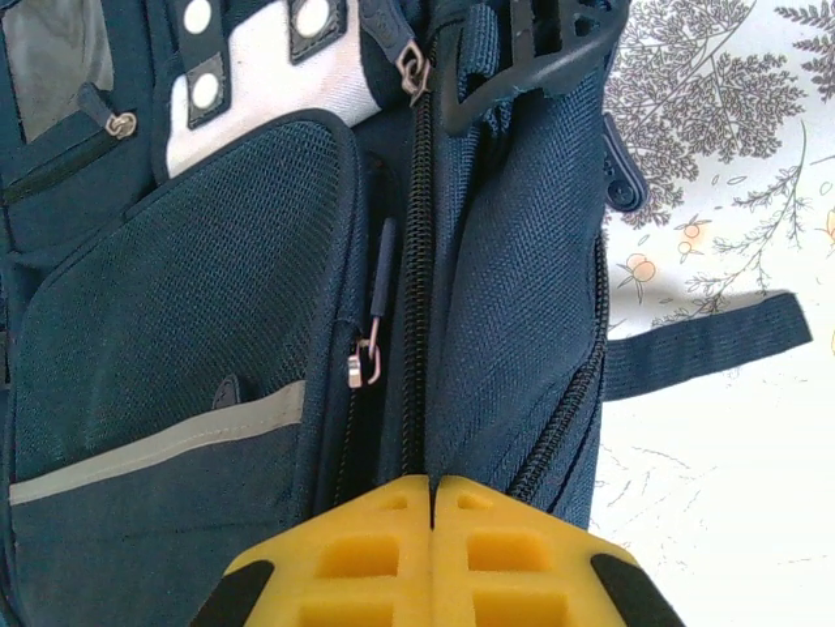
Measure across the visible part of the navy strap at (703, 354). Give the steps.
Actual size: about 2.6 cm
Opposite edges: (694, 320), (709, 373)
Size in the image = sqrt((709 - 694)^2 + (373 - 320)^2) = 55 px
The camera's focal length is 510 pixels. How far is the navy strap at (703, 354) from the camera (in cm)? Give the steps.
Distance from the camera = focal length * actual size / size in the image = 510 * 2.6 / 55 = 24.1 cm
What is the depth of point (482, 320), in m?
0.10
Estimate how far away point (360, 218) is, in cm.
13.5
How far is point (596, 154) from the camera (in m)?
0.11
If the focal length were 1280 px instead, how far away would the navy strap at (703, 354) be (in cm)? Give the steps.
Distance from the camera = focal length * actual size / size in the image = 1280 * 2.6 / 55 = 60.5 cm
